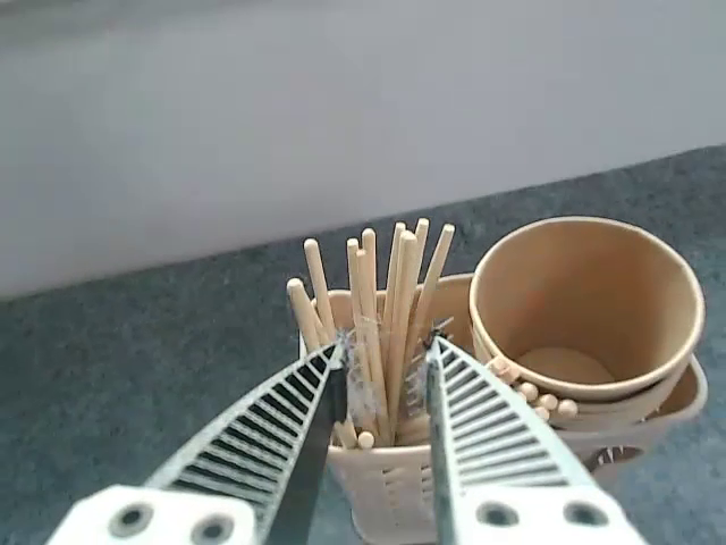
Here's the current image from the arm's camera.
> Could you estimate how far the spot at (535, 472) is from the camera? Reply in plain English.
It's 0.084 metres away.
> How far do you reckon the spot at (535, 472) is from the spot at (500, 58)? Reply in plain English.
My estimate is 0.360 metres.
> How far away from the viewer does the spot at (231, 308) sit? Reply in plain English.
I'd estimate 0.437 metres.
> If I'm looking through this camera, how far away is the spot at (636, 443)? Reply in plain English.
Roughly 0.193 metres.
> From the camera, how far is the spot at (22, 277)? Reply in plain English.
The camera is 0.460 metres from the spot at (22, 277).
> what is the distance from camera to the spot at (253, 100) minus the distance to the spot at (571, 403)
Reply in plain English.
Around 0.211 metres, I think.
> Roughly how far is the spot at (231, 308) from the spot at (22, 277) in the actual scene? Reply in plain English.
My estimate is 0.196 metres.
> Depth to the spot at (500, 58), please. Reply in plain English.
Somewhere near 0.381 metres.
